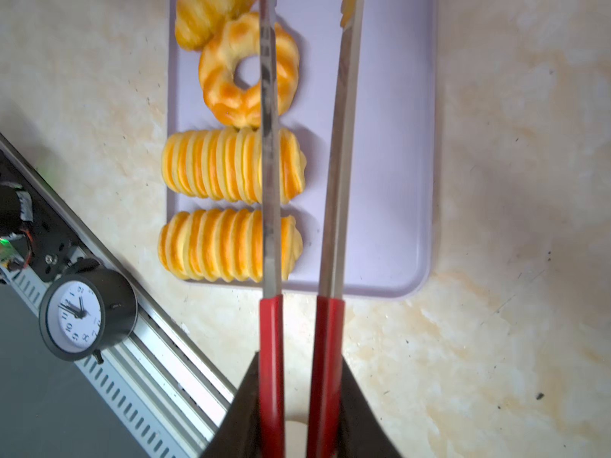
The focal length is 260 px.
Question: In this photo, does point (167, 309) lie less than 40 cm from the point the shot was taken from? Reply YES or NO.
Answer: YES

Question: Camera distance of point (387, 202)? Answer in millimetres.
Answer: 242 mm, roughly.

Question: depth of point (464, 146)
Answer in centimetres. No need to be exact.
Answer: I'd say 23 cm.

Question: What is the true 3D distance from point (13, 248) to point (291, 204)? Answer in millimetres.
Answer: About 375 mm apart.

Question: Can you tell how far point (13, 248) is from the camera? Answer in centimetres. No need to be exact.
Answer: I'd say 32 cm.

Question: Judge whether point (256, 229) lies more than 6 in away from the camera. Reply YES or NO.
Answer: YES

